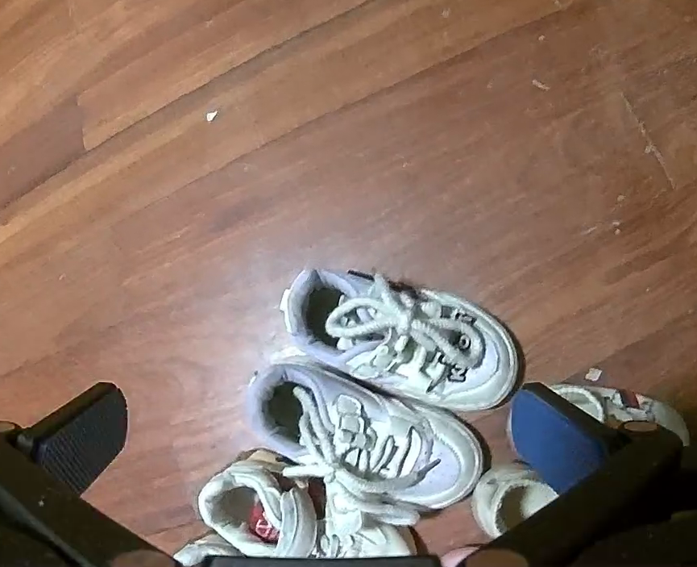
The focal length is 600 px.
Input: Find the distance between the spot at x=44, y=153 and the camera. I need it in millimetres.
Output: The spot at x=44, y=153 sits about 578 millimetres away.
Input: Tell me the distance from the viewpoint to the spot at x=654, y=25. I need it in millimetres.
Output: Approximately 446 millimetres.
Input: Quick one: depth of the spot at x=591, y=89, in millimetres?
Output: Looks like 451 millimetres.
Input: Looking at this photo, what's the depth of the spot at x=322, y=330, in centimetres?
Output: 41.4 centimetres, roughly.
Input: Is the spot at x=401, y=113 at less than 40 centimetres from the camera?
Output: No
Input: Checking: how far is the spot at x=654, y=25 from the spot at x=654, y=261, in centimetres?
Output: Around 21.2 centimetres.
